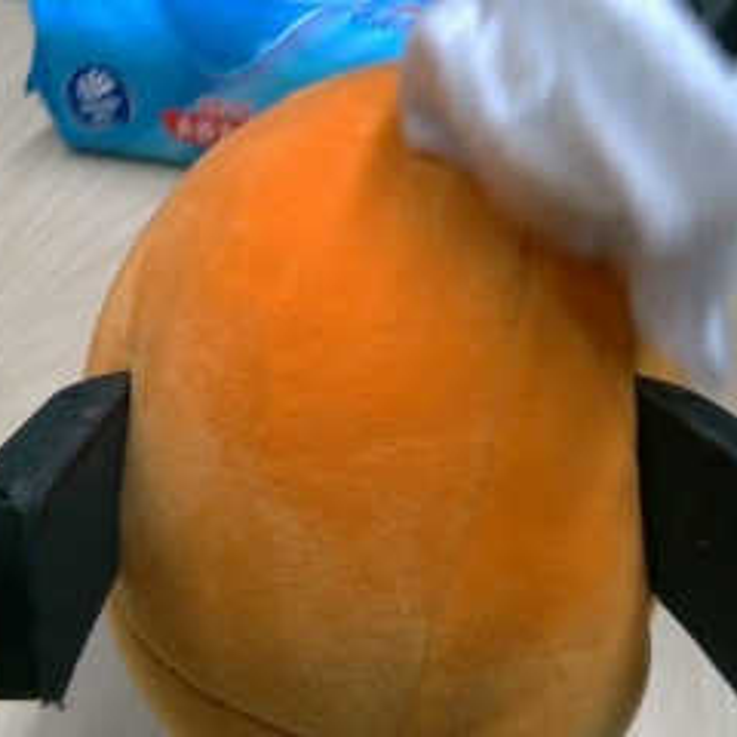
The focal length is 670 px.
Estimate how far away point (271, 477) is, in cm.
7.3
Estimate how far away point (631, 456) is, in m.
0.080
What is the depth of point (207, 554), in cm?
7.5
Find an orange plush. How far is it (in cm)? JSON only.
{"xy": [379, 584], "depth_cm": 7.0}
